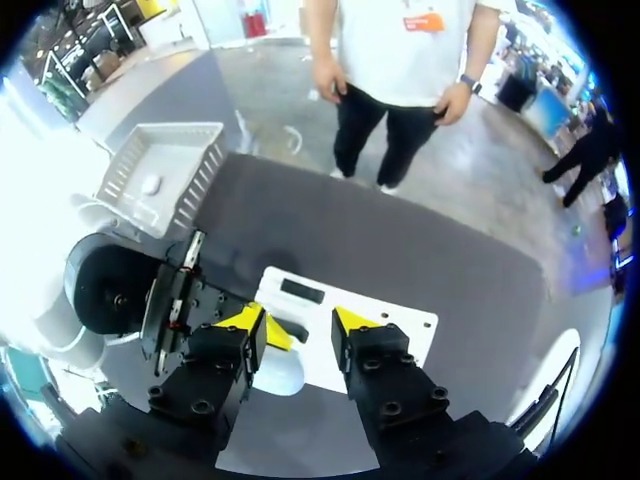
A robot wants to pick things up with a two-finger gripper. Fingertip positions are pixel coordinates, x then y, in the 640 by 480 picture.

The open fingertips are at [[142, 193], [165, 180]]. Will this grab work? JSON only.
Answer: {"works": true}

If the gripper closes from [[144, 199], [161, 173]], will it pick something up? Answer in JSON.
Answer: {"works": true}

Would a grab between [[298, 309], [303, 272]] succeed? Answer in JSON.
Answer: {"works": true}

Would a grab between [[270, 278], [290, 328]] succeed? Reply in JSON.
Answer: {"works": false, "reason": "slips"}

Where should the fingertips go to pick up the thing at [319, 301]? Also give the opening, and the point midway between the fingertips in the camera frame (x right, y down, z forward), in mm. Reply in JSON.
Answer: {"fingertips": [[298, 304], [307, 279]], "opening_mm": 41, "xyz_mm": [-6, 88, 310]}

